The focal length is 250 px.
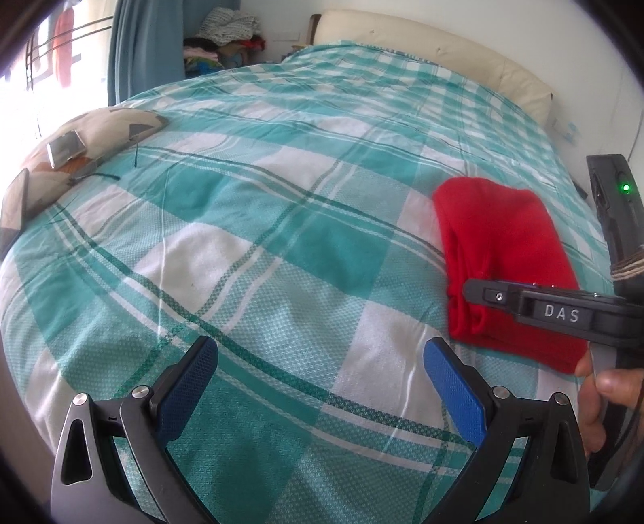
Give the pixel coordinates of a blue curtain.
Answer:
(145, 47)

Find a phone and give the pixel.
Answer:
[66, 148]

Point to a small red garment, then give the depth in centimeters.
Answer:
[501,250], 19.8 centimeters

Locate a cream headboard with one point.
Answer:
[436, 51]

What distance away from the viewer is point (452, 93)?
938 mm

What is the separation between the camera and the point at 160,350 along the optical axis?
0.372ft

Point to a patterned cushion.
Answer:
(92,135)

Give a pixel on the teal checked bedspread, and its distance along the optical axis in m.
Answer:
(281,250), 0.189 m

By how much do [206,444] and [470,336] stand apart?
18.4 centimetres

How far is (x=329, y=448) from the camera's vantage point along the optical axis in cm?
10.1

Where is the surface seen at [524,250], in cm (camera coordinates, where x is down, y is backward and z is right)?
(-1.3, -19.4, 20.8)

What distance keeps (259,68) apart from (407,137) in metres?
0.967

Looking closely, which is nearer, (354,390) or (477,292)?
(354,390)

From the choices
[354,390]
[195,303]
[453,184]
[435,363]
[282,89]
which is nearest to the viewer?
[435,363]

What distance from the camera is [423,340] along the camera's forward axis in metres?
0.152

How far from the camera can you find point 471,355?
154 millimetres

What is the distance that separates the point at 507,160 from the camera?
51.2 centimetres

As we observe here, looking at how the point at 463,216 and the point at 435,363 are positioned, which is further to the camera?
the point at 463,216

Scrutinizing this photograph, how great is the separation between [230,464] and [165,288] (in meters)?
0.120

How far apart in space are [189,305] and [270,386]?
74mm

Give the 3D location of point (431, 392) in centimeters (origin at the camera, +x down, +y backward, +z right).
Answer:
(7.8, -12.4, 6.6)

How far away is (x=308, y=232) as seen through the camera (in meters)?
0.206

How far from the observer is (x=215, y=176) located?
9.66 inches
